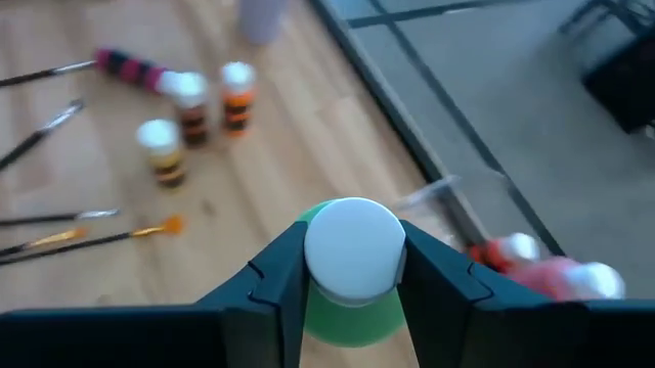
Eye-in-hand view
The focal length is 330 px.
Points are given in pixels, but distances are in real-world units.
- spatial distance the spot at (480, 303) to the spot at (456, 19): 250.0 centimetres
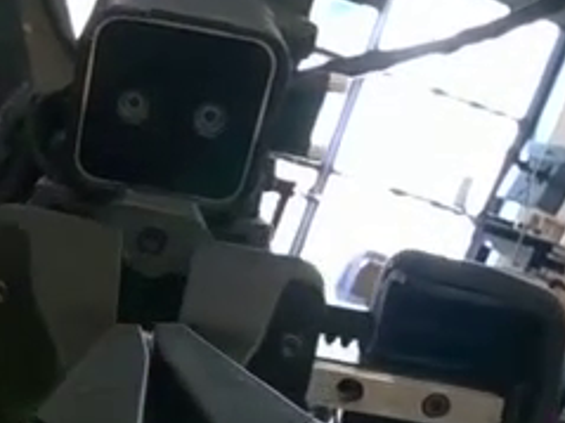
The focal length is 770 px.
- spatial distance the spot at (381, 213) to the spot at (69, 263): 505.9 centimetres
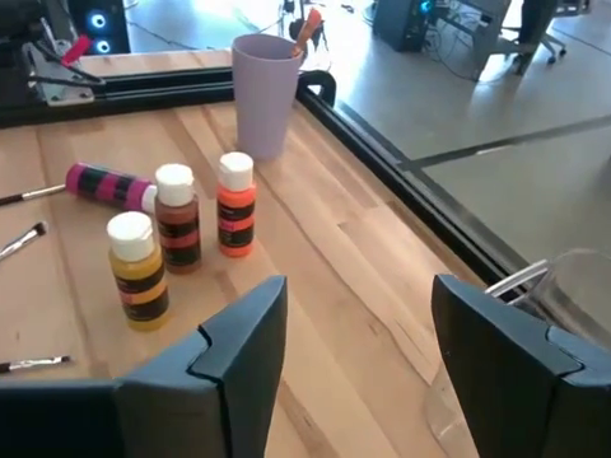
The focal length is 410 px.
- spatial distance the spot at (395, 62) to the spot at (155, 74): 289.6 centimetres
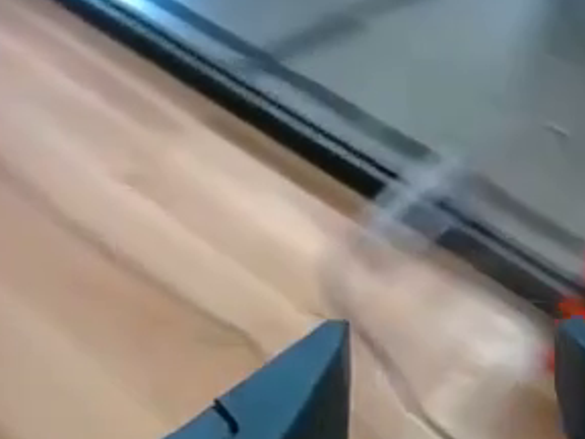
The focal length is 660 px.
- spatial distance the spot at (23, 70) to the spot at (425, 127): 160.8 centimetres
